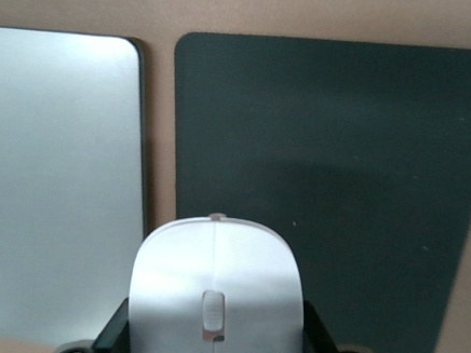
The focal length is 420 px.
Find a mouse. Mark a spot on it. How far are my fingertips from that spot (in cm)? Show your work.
Where the fingertips would meet: at (218, 333), depth ≈ 16.4 cm
Mouse: at (215, 304), depth ≈ 12.5 cm
Forward = object depth − fingertip depth = 12.5 − 16.4 = -3.9 cm
Right of the fingertips ≈ 0.2 cm
Down from the fingertips ≈ -2.3 cm
Straight-line distance = √(forward² + right² + down²) = √((-3.9)² + 0.2² + (-2.3)²) = 4.5 cm
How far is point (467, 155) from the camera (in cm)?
21.0
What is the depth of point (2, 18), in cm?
21.9
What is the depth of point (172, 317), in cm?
12.7
